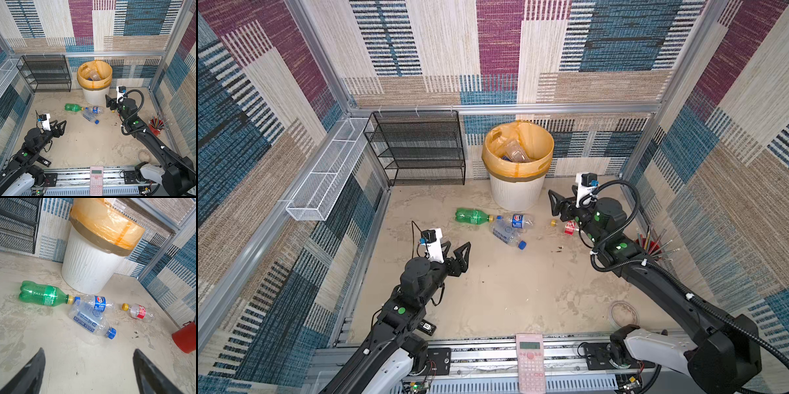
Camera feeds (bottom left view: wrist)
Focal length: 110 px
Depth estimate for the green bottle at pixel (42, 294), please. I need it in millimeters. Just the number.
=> 334
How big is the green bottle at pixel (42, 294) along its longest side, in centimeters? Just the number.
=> 16.1
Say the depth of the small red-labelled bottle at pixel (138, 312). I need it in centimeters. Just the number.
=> 49.0
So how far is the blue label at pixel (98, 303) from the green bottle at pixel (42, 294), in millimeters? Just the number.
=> 190
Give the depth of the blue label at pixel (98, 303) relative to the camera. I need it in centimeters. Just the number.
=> 41.1
